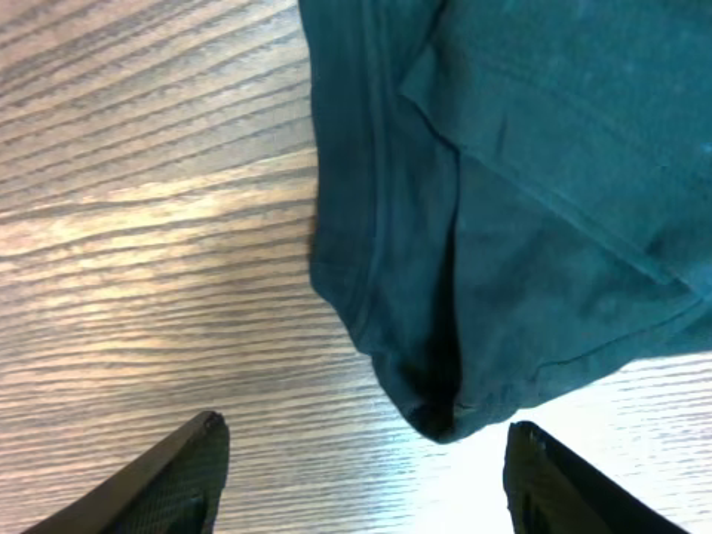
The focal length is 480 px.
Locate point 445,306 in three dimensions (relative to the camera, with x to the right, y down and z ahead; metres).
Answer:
(0.031, 0.014, 0.165)

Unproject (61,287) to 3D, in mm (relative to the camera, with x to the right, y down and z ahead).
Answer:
(-105, 7, 174)

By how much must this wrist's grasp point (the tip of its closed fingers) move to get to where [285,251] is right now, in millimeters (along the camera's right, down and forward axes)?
(-26, -39, 70)

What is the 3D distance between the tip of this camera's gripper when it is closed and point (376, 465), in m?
0.098

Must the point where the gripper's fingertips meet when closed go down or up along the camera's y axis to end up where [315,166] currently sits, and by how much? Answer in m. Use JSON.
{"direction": "up", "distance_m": 0.066}

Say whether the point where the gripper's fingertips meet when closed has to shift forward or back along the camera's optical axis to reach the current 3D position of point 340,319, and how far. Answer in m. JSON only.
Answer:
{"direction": "forward", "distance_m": 0.073}

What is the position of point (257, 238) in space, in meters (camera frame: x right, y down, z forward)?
(-0.033, -0.010, 0.164)

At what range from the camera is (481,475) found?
182 millimetres

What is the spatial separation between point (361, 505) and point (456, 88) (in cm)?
15.7

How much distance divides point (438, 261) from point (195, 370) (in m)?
0.097

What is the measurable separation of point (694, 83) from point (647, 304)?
7.0cm

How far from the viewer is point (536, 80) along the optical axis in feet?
0.478

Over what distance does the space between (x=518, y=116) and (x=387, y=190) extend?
0.153 feet

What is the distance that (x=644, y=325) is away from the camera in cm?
15.8

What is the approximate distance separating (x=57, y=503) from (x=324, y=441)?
11.6 centimetres

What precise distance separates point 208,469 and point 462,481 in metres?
0.127

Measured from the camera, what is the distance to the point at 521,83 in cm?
14.6

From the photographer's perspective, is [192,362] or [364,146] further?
[192,362]

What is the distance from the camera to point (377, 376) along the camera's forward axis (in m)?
0.173

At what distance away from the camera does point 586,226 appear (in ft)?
0.507

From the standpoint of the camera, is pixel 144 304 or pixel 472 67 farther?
pixel 144 304

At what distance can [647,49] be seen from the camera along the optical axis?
0.460 ft

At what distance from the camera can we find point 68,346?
0.180 meters

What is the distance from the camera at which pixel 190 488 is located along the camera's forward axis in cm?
7.8
